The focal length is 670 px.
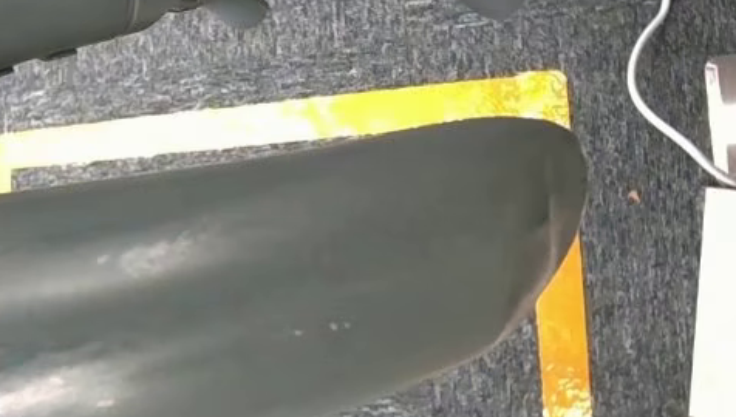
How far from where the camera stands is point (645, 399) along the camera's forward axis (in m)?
0.679

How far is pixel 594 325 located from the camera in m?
0.685

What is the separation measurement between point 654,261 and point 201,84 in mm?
523

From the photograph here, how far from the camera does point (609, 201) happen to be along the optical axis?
67.5 cm

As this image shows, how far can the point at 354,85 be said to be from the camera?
0.725 m

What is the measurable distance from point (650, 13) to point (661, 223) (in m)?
0.207

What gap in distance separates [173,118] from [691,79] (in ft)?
1.823

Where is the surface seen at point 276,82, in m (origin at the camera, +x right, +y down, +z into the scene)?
(-0.105, -0.143, 0.744)

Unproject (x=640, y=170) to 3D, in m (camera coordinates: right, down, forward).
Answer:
(0.268, -0.038, 0.668)

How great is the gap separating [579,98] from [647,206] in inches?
4.94

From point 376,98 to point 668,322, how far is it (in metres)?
0.370

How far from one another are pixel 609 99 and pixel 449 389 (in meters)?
0.343

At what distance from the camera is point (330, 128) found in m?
0.732

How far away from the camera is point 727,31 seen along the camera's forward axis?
25.36 inches

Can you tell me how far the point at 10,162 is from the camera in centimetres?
82.2

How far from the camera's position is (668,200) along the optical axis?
0.664m

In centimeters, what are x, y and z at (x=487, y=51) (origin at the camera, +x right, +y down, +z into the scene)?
(12.4, -16.4, 69.3)

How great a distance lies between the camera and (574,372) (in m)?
0.692
